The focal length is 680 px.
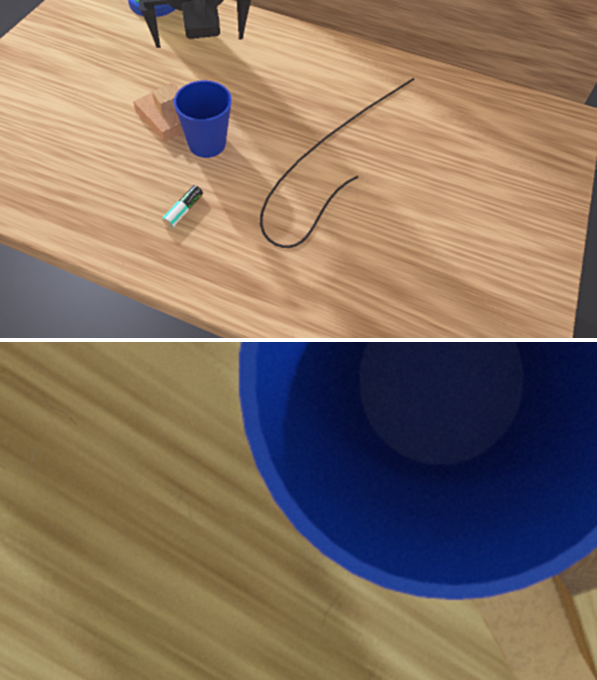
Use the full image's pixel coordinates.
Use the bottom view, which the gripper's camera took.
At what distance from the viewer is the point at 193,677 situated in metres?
0.238

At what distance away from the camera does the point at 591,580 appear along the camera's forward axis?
0.163m

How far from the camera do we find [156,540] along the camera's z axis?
0.230 meters

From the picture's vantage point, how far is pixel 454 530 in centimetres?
15.3

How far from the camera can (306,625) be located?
0.747 ft

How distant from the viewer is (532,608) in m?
0.191

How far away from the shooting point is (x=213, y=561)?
0.228 metres
